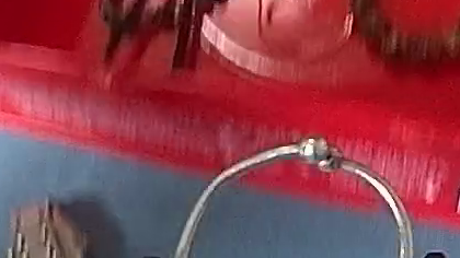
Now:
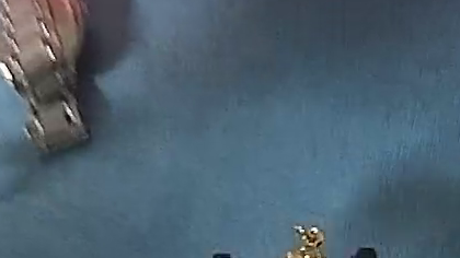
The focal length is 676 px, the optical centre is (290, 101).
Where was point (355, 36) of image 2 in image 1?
out of view
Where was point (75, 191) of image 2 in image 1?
out of view
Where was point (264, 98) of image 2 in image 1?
out of view
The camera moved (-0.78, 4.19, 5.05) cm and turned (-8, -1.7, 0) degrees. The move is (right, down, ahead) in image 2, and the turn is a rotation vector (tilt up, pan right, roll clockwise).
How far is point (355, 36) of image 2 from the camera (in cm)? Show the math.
In image 1: out of view, so can't triangulate
Depth by eye ~ 17.0 cm
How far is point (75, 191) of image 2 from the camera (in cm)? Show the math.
In image 1: out of view, so can't triangulate
Depth by eye ~ 16.6 cm
